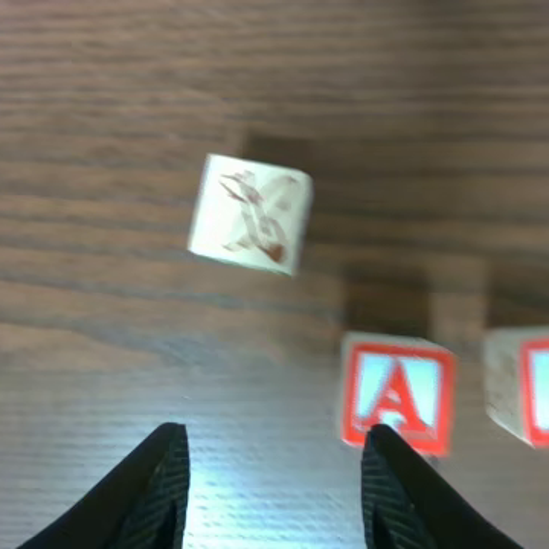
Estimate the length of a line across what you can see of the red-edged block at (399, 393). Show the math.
Actual size: about 3.0 cm
Opposite edges: (344, 388), (452, 399)
Size in pixels = sqrt((452 - 344)^2 + (399 - 388)^2) = 109 px
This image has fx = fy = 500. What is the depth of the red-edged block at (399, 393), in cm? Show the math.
Depth = focal length * actual size / size in pixels = 500 * 3.0 / 109 = 13.8 cm
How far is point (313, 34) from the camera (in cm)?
17.5
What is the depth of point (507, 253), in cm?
16.8
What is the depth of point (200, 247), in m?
0.146
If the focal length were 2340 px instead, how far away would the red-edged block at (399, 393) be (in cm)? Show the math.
Depth = focal length * actual size / size in pixels = 2340 * 3.0 / 109 = 64.4 cm
